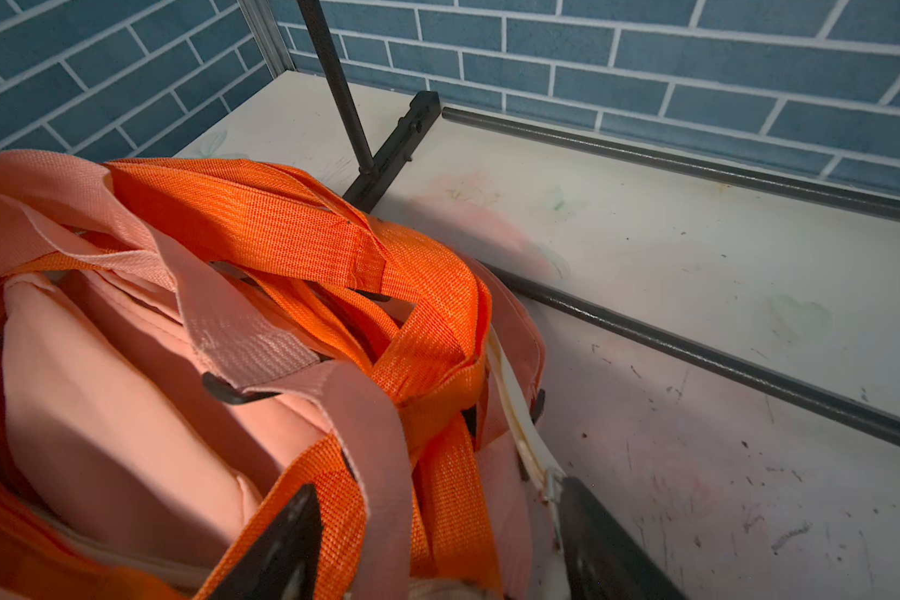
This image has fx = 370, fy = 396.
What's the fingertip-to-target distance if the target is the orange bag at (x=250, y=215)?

0.18 m.

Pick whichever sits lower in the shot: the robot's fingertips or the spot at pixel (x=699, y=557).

The spot at pixel (x=699, y=557).

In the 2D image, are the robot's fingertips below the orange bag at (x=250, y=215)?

Yes.

